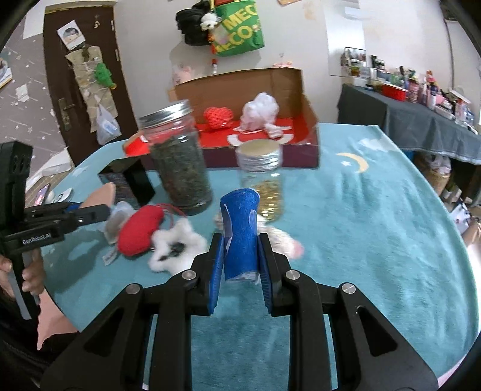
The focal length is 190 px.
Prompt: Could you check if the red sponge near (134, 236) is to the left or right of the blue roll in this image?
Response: Left

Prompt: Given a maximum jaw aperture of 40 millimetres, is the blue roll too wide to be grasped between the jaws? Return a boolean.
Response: False

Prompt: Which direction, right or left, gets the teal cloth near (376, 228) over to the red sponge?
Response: Left

